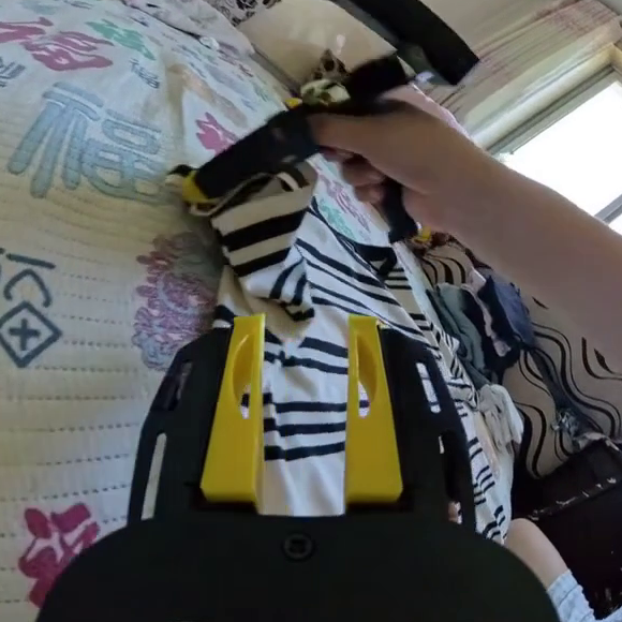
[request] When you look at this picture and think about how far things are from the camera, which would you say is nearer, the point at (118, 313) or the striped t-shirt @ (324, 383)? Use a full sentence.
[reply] When the point at (118, 313) and the striped t-shirt @ (324, 383) are compared by distance to the camera, the closer is the point at (118, 313).
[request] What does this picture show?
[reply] A person uses hand-held grippers to handle a black-and-white striped garment on a bed with a patterned cover.
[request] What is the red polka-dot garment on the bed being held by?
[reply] The garment isn't red with polka dots; it is white with black stripes, and a hand-held gripper appears to be holding it.
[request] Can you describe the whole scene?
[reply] A striped garment lies on a pale bed cover decorated with colourful flowers and Chinese characters, with black-and-yellow gripper jaws in the foreground. A person's arm reaches in from the right holding another gripper device. More clothes are piled on the right, and a bright window is at the upper right.
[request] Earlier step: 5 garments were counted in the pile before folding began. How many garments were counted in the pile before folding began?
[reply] There were 5 garments counted.
